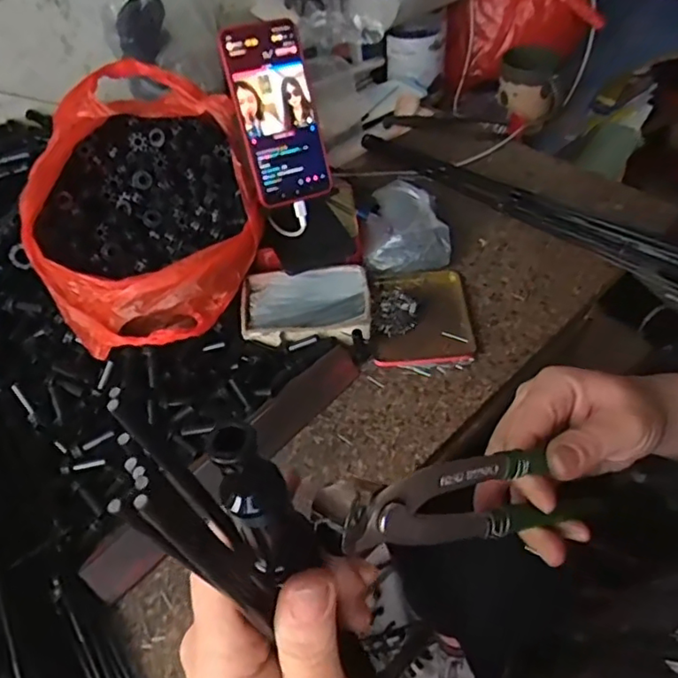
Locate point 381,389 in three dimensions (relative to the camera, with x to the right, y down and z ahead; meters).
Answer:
(0.040, 0.048, 0.559)

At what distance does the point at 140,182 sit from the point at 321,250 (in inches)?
8.17

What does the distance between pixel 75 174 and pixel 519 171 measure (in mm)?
528

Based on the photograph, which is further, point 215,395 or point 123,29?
point 123,29

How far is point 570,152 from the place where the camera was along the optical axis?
0.980 metres

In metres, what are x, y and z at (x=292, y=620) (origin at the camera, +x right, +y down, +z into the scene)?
(-0.014, 0.087, 0.183)

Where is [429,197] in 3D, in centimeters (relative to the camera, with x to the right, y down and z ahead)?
(10.5, -16.3, 68.0)

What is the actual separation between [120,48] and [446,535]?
711 millimetres

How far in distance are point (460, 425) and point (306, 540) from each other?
0.352 m

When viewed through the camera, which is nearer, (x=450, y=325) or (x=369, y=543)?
(x=369, y=543)

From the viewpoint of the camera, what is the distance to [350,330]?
22.77 inches

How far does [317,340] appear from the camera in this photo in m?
0.567

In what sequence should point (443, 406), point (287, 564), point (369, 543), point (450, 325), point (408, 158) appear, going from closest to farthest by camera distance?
point (287, 564), point (369, 543), point (443, 406), point (450, 325), point (408, 158)

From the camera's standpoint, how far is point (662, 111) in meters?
1.246

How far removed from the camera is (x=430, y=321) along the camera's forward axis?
0.602 m

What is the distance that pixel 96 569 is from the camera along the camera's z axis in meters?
0.449

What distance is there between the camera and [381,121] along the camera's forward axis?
2.857ft

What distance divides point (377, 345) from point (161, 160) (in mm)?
292

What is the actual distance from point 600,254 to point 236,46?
439 millimetres

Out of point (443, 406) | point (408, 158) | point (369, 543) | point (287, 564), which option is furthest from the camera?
point (408, 158)

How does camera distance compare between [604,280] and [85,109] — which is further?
[604,280]

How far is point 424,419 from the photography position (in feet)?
1.750

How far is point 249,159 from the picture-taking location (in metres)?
0.567
